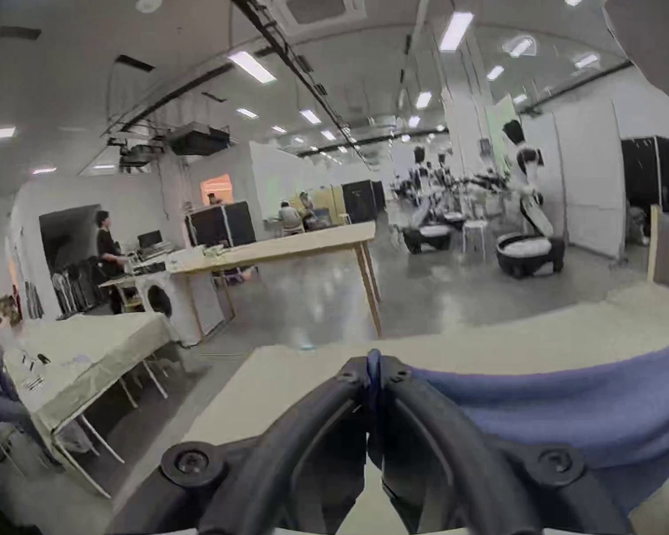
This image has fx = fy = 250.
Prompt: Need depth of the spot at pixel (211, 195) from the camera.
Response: 22.3 ft

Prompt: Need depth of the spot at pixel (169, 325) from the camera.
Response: 4.9 ft

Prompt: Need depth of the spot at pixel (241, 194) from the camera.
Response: 21.6 ft

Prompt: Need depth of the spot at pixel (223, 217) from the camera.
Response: 11.9 ft

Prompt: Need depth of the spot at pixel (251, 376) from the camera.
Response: 3.0 ft

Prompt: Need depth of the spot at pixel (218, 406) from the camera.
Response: 2.5 ft

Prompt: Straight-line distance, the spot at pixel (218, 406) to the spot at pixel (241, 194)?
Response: 22.0 ft

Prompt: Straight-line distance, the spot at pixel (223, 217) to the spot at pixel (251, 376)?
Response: 10.7 ft

